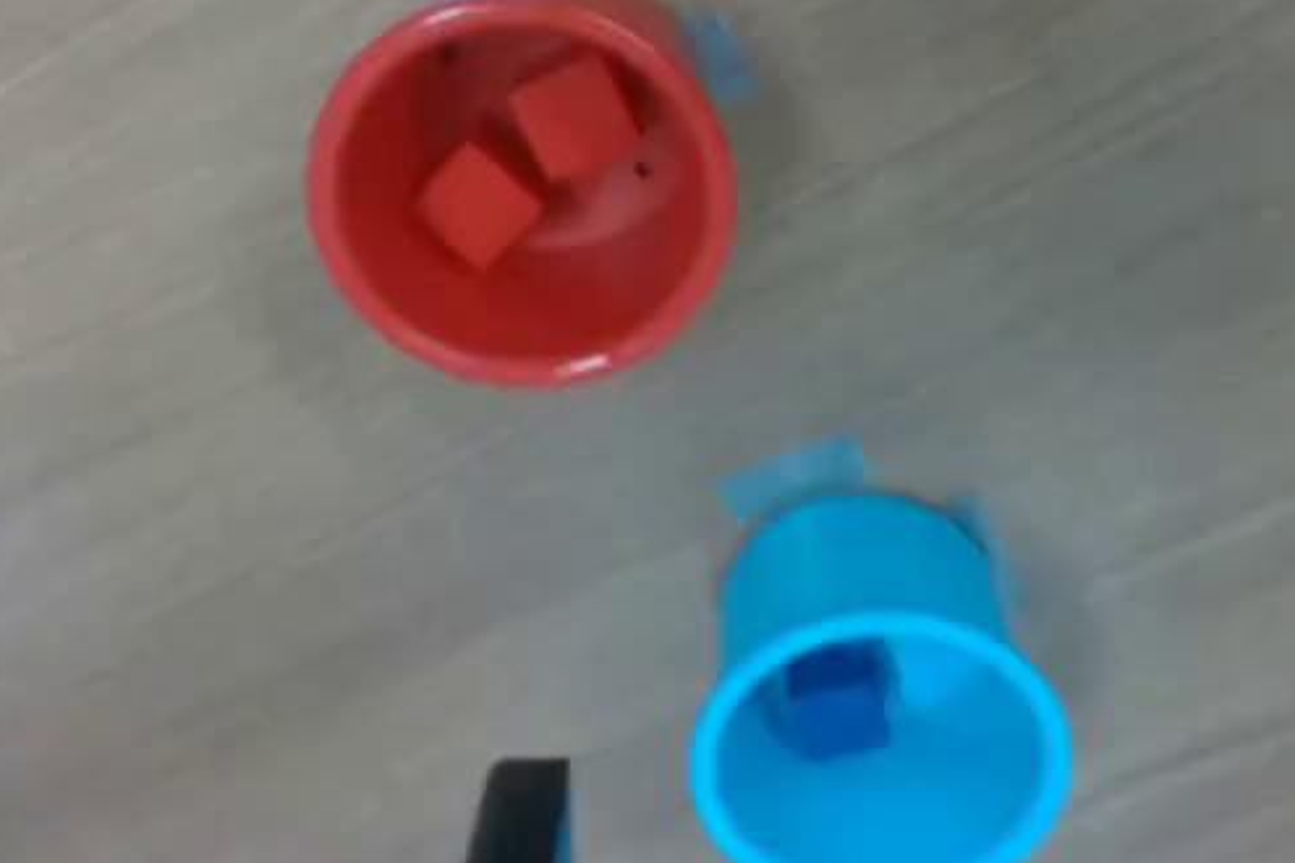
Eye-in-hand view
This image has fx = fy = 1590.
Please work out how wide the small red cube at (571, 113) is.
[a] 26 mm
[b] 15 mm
[a]

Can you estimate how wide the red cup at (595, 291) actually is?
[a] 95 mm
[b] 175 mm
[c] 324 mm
[a]

